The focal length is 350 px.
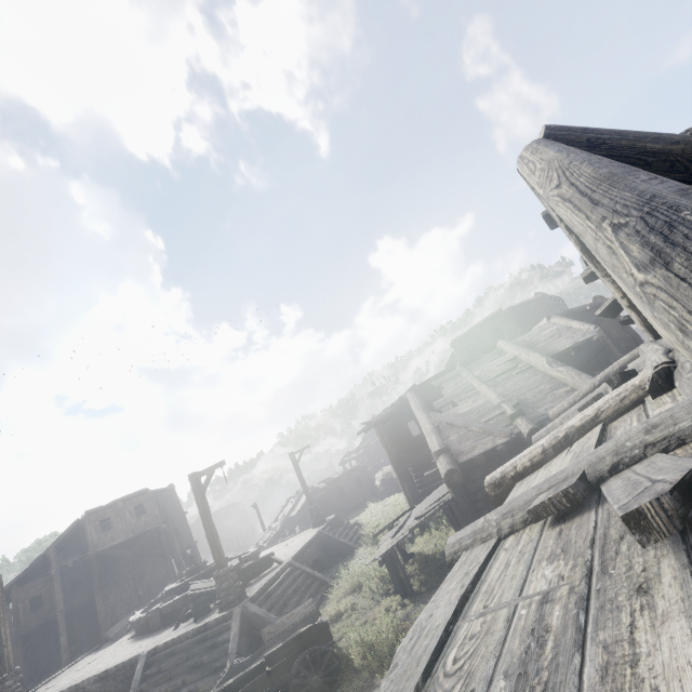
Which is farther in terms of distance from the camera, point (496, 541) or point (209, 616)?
point (209, 616)

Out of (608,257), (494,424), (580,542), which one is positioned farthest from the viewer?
(494,424)

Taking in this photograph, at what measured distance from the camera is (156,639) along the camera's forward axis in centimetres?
1289

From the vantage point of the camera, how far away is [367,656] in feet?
25.3

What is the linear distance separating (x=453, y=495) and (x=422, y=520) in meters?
1.19

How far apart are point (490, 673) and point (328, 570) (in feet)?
59.7

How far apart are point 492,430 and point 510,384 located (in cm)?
275

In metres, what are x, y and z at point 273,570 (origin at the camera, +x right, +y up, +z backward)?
(-3.14, -9.64, -14.87)

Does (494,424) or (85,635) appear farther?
(85,635)

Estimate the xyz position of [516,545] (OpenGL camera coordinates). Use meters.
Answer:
(1.25, -1.47, -2.54)

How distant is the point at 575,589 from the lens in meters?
1.60

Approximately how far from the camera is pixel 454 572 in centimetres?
277

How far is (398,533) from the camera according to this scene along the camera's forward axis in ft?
35.8

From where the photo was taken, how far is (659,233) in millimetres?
1363

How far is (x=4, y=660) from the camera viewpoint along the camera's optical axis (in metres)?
13.5

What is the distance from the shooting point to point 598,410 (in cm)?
397

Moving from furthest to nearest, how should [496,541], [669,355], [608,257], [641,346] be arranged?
1. [641,346]
2. [669,355]
3. [496,541]
4. [608,257]

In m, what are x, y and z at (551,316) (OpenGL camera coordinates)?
(9.16, 1.32, -15.39)

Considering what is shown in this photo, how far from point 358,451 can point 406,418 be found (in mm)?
25458

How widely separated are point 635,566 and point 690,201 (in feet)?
4.99

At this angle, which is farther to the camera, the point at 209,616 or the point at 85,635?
the point at 85,635

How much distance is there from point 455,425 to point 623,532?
10.3 meters

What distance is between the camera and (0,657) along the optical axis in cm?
1355
